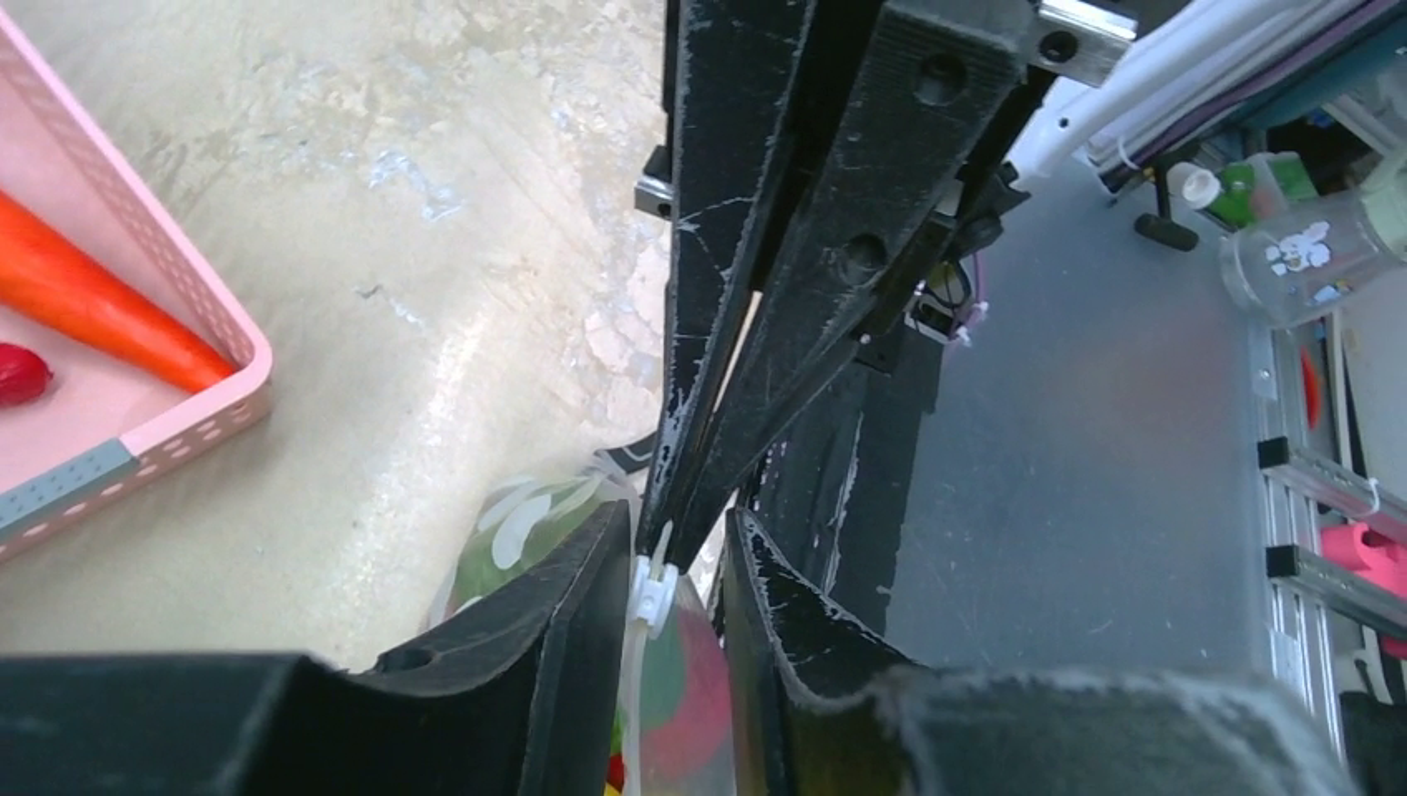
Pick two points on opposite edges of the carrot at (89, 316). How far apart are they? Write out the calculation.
Actual span ≈ 3.5 cm
Opposite edges: (73, 339), (119, 278)
Apparent span = √((119 − 73)² + (339 − 278)²) = 76 px
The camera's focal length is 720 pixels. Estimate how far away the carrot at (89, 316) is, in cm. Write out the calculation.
Distance = focal length × actual span ÷ apparent span = 720 × 3.5 ÷ 76 = 33.2 cm
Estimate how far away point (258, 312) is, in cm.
39.1
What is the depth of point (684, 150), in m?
0.128
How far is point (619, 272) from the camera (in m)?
0.491
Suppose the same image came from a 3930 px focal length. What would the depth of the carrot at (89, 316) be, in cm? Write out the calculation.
Distance = focal length × actual span ÷ apparent span = 3930 × 3.5 ÷ 76 = 181.0 cm
